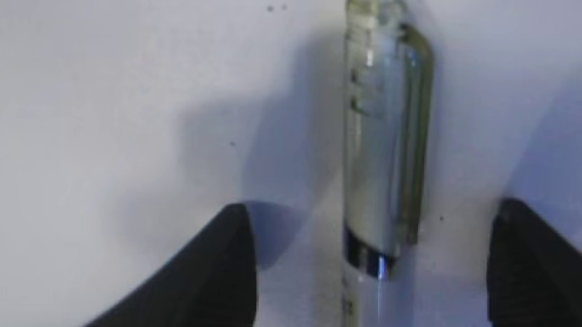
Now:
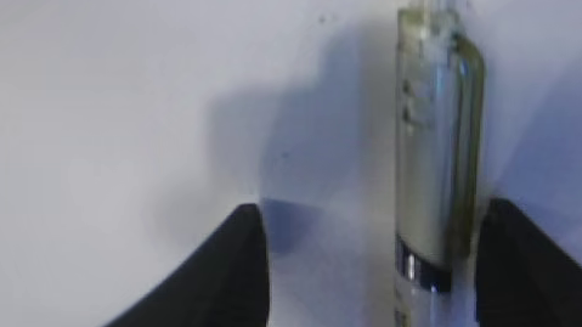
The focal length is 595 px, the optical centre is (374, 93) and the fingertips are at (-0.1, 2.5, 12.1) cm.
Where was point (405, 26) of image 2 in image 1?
[352, 15]
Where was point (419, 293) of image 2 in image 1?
[366, 280]
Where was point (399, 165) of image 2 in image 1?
[346, 154]
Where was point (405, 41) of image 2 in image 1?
[353, 31]
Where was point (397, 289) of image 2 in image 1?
[345, 278]
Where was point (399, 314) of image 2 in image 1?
[345, 302]
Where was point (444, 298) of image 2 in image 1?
[390, 285]
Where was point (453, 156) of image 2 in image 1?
[402, 144]
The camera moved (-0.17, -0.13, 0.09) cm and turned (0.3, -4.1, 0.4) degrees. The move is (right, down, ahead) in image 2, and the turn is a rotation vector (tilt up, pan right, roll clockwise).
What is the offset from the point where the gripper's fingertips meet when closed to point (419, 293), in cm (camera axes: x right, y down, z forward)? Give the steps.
Same point in image 1: (366, 280)
Lens distortion: small
Without the rotation = (366, 280) rotated by (-0.3, 4.1, -0.4) degrees = (410, 284)
Parallax in x = 410 - 419 = -9 px, too small to triangulate
Depth by eye ~ 11.5 cm
Right of the camera = (x - centre x) * depth / focal length = (419 - 374) * 11.5 / 595 = 0.9 cm
Down from the camera = (y - centre y) * depth / focal length = (293 - 93) * 11.5 / 595 = 3.9 cm
Offset = (right, down, depth) - fingertips = (0.9, 3.9, 11.5) - (-0.1, 2.5, 12.1) = (1.0, 1.4, -0.6) cm
Between the fingers? yes
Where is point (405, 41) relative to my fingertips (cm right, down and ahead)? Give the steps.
Same point in image 1: (353, 31)
Lens distortion: small
Without the rotation = (353, 31) rotated by (-0.3, 4.1, -0.4) degrees = (395, 34)
Parallax in x = 395 - 405 = -10 px
Pixels from centre = 395 - 374 = 21 px
Depth = (focal length * move right - pixels from centre * move ahead) / parallax = (595 * (-0.17) - 21 * 0.09) / (-10) = (-101.15 - 1.89) / (-10) = -103.04 / (-10) = 10.3 cm
Right of the camera = (x - centre x) * depth / focal length = (405 - 374) * 10.3 / 595 = 0.5 cm
Down from the camera = (y - centre y) * depth / focal length = (41 - 93) * 10.3 / 595 = -0.9 cm
Offset = (right, down, depth) - fingertips = (0.5, -0.9, 10.3) - (-0.1, 2.5, 12.1) = (0.6, -3.4, -1.8) cm
Between the fingers? no
